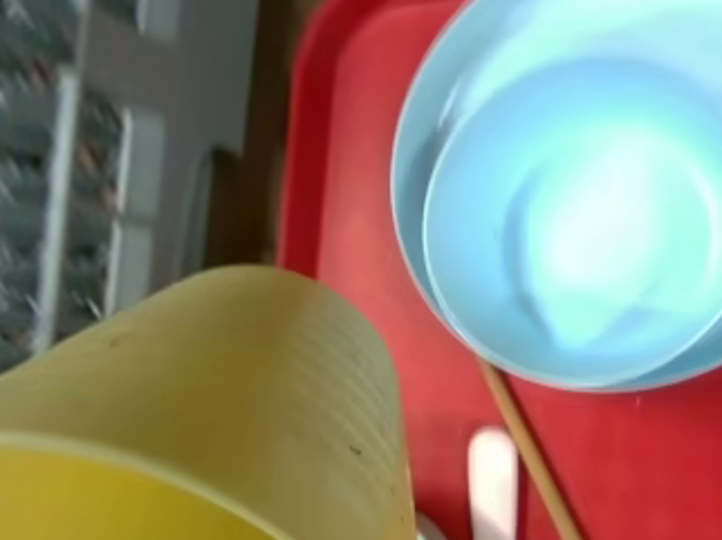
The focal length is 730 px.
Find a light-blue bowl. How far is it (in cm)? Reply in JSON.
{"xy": [593, 196], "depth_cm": 30.1}
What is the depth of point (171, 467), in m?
0.069
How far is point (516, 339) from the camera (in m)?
0.291
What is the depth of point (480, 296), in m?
0.299
